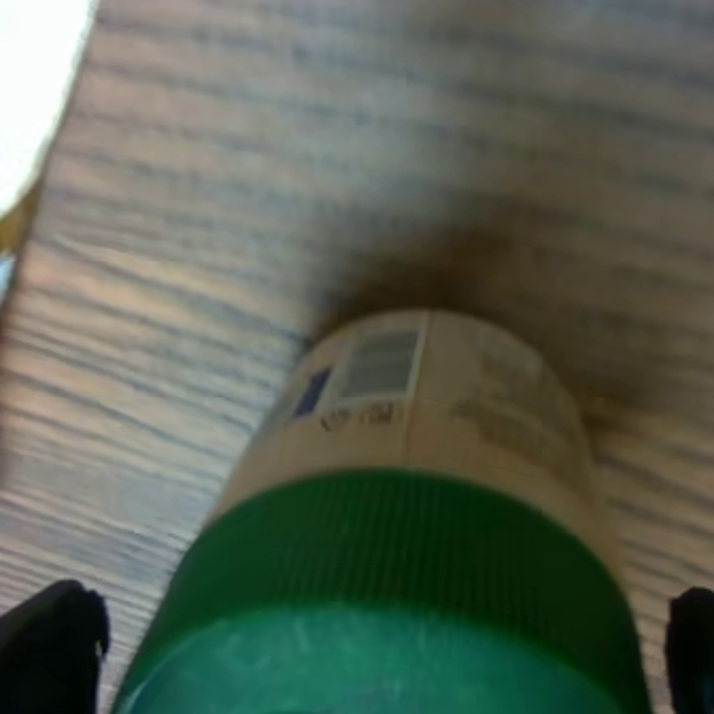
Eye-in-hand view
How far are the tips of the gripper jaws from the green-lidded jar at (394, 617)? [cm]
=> around 3.1 centimeters
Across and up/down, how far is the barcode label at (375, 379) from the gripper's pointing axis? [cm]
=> 0.4 centimeters to the left; 2.5 centimeters up
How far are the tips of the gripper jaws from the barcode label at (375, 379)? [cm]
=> around 3.5 centimeters
